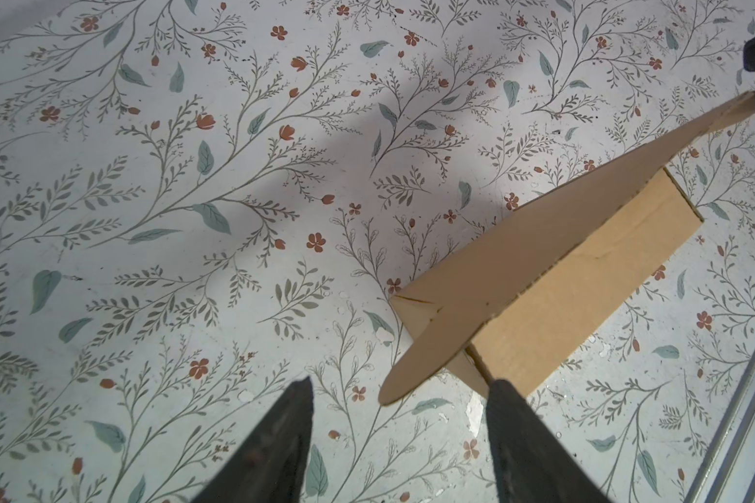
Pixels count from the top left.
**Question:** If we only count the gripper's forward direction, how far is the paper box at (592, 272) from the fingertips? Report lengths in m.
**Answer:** I'd say 0.068 m.

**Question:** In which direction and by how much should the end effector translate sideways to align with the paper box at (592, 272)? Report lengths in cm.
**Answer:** Something like 9.2 cm to the right.

